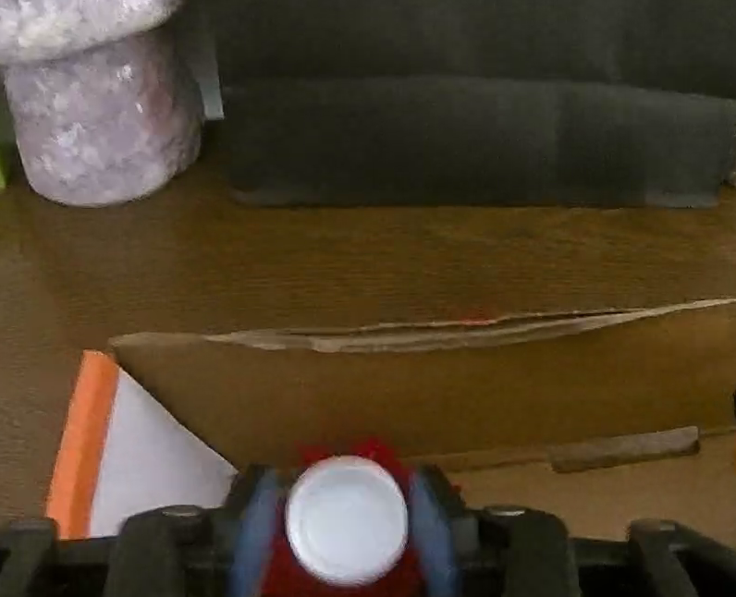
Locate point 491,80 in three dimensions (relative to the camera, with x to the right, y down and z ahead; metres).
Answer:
(0.056, -0.099, 0.300)

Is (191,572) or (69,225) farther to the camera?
(69,225)

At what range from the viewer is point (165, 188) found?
356mm

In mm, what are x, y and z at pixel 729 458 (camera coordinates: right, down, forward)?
(131, 57, 221)

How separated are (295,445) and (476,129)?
179 mm

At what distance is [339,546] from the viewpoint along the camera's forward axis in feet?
0.437

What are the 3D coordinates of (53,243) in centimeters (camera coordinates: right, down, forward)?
(-16.0, -2.9, 32.6)

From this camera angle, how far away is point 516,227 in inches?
12.83

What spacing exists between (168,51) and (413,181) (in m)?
0.141

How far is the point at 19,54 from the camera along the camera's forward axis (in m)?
0.268

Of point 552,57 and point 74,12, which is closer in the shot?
point 74,12

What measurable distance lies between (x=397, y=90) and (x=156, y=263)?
13.7 centimetres

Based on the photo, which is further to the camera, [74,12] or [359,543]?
[74,12]

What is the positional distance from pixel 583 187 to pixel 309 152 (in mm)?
136

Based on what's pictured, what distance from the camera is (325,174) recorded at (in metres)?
0.330

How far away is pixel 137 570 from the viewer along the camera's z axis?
0.079 m

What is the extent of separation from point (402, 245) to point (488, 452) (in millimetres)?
126

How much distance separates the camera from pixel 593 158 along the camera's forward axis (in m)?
0.320

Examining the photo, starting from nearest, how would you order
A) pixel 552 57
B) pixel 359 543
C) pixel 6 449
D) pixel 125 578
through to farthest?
1. pixel 125 578
2. pixel 359 543
3. pixel 6 449
4. pixel 552 57

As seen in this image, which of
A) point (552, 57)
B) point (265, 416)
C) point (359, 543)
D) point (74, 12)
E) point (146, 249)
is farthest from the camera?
point (146, 249)

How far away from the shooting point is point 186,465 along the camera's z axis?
0.192 m

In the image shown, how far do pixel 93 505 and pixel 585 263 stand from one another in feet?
0.780

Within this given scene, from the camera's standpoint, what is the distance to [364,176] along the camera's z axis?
33.0 cm
